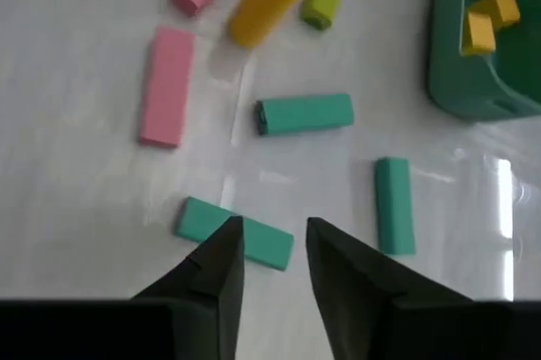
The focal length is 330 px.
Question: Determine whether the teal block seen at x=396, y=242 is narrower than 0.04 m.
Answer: yes

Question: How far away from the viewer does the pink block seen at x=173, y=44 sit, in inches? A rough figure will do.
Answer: 8 in.

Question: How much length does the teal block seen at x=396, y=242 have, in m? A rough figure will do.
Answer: It comes to about 0.07 m.

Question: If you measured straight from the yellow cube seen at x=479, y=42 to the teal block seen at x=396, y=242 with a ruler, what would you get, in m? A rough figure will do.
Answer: They're about 0.20 m apart.

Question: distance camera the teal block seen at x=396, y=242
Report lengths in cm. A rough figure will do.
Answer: 24 cm.

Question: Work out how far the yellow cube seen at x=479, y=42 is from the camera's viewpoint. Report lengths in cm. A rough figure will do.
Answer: Close to 28 cm.

